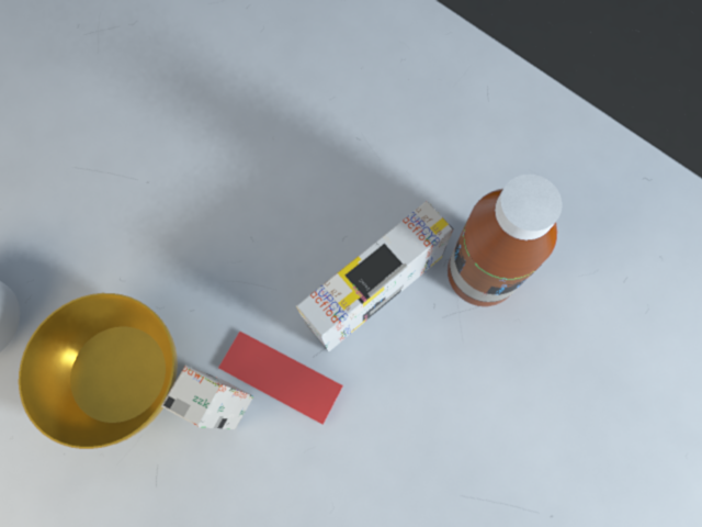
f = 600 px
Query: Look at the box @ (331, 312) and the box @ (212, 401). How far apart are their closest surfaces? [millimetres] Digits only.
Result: 56
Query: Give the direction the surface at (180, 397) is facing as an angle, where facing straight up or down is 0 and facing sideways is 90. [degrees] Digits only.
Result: 0
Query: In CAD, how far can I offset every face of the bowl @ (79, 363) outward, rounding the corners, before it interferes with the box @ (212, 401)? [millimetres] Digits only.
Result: 15
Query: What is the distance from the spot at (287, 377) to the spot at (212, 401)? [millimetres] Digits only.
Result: 91
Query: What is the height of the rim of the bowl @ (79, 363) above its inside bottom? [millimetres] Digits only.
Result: 32
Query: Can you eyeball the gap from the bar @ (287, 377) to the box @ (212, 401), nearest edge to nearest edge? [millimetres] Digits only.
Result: 5
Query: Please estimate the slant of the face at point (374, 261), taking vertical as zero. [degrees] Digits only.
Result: 90
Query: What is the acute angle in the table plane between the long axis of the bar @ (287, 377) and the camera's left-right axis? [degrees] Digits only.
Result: 28
